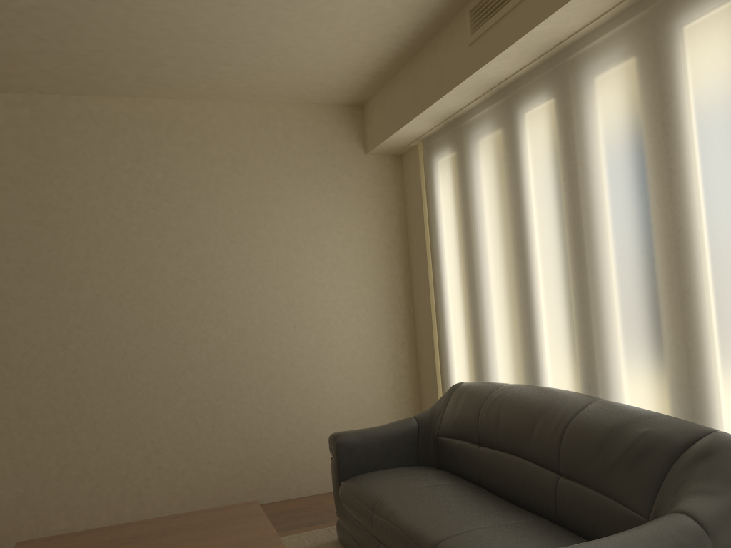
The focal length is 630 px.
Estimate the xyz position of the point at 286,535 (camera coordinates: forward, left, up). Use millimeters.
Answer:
(3945, 492, -1630)

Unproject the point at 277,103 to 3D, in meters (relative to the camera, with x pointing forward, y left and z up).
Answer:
(4.88, 0.68, 1.32)

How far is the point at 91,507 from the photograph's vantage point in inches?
168

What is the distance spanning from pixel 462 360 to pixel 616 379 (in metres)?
1.49

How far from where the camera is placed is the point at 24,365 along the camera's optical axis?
13.7ft

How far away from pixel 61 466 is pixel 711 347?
12.9 feet

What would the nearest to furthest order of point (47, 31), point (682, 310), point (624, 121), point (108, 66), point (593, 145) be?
point (682, 310)
point (624, 121)
point (593, 145)
point (47, 31)
point (108, 66)

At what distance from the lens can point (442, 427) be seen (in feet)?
12.2

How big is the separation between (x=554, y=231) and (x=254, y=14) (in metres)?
1.98

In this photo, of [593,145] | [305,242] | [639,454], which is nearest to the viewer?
[639,454]

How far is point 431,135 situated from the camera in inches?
181

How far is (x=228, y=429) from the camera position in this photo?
4.59 meters

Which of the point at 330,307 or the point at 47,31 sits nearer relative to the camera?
the point at 47,31

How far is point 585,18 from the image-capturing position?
2.84 m

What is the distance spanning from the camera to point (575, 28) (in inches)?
115

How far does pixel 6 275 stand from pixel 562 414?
3.59 meters

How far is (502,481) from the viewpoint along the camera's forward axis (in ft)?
9.99

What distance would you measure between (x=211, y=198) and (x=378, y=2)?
1977 mm

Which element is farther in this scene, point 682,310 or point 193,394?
point 193,394

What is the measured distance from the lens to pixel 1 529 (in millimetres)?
4078

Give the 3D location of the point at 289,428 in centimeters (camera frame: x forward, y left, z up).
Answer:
(473, 57, -116)

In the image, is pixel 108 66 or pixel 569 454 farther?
pixel 108 66

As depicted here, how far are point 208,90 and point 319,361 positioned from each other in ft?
7.04
